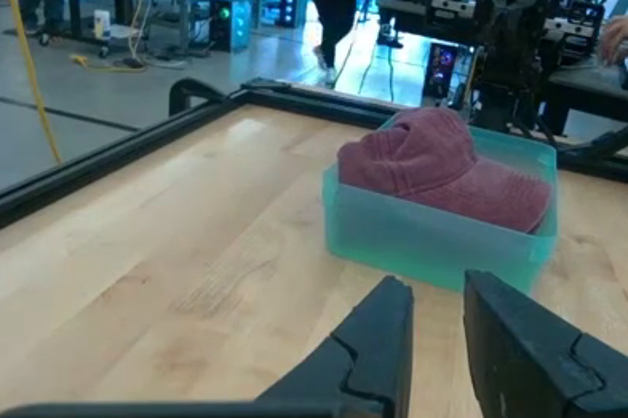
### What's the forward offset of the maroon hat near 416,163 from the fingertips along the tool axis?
I'd say 32.8 cm.

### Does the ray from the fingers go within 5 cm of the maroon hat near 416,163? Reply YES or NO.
NO.

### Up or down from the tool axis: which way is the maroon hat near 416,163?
Move down.

